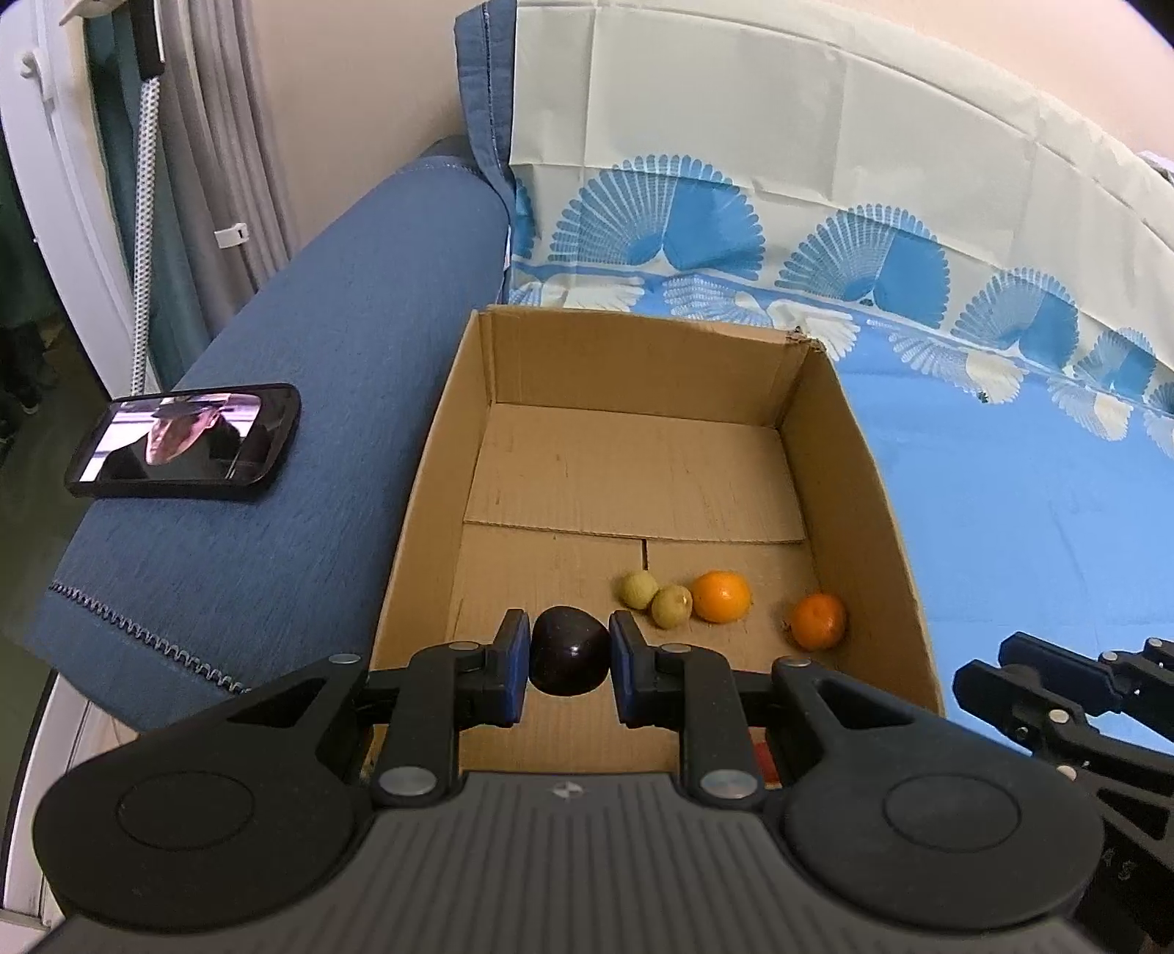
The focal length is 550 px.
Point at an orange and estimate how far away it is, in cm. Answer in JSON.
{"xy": [723, 596], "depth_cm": 34.3}
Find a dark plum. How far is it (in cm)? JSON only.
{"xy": [570, 650], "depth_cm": 13.3}
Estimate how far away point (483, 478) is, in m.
0.43
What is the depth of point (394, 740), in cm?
6.9
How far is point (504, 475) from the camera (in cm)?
43.4
